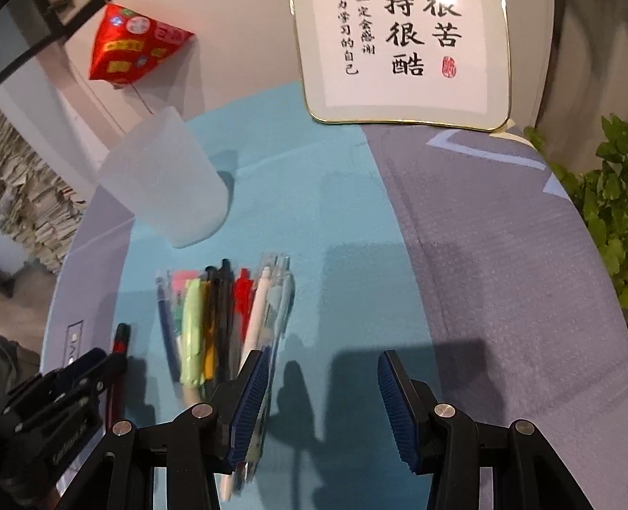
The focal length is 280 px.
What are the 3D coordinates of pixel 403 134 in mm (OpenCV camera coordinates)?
(77, -108, 224)

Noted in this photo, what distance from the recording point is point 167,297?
0.199 metres

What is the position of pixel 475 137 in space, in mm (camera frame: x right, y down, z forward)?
(140, -108, 204)

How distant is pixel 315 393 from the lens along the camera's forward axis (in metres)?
0.137

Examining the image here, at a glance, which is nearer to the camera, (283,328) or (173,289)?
(283,328)

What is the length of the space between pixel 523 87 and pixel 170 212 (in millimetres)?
786

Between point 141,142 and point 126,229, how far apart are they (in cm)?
14.9

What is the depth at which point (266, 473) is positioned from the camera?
0.118 m

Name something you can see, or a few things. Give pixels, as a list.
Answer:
- red ornament (133, 44)

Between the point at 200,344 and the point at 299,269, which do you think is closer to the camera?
the point at 200,344

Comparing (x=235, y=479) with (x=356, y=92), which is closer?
(x=235, y=479)

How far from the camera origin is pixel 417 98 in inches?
8.33

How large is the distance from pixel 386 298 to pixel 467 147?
0.151m

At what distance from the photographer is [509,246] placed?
15.0 centimetres

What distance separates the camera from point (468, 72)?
7.06 inches

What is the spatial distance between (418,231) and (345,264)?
5.2 centimetres

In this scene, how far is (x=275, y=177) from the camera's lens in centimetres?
23.4

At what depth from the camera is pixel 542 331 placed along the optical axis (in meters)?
0.118
